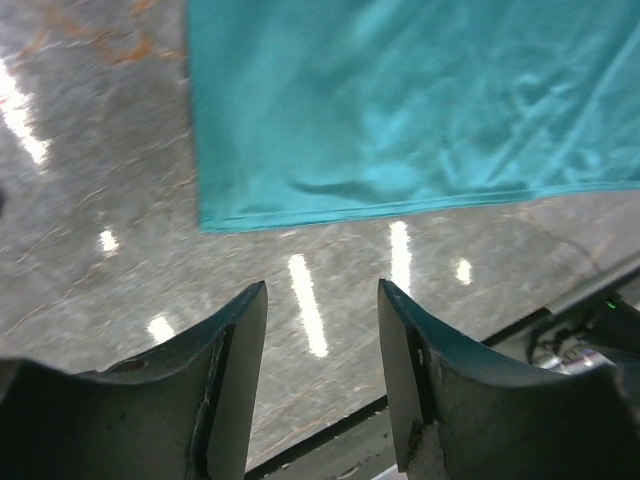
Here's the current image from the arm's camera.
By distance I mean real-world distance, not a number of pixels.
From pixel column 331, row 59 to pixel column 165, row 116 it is 7.2 cm.
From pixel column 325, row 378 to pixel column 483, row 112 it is 20.6 cm.
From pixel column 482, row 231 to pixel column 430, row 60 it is 13.6 cm.
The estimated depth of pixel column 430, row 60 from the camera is 18.8 cm.
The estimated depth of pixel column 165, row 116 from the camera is 14.9 cm.
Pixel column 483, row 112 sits 22.1 cm from the camera.
